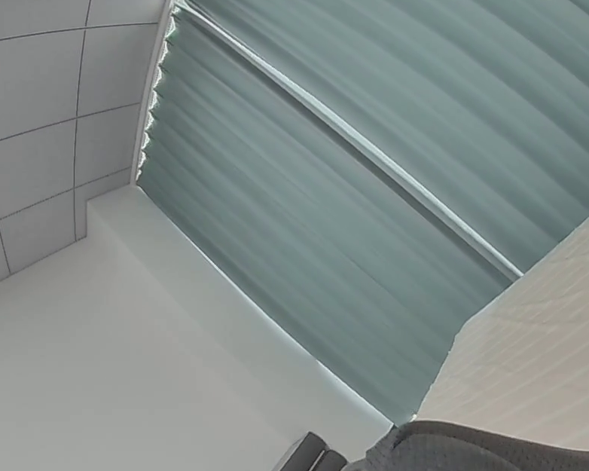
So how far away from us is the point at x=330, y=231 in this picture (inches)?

89.9 inches

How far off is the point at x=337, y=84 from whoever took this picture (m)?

1.889 meters

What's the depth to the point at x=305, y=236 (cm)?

241.5 centimeters

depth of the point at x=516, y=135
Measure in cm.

145.9 centimeters

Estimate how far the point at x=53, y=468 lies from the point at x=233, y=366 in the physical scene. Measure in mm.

1372 millimeters

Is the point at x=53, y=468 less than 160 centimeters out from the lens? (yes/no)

no

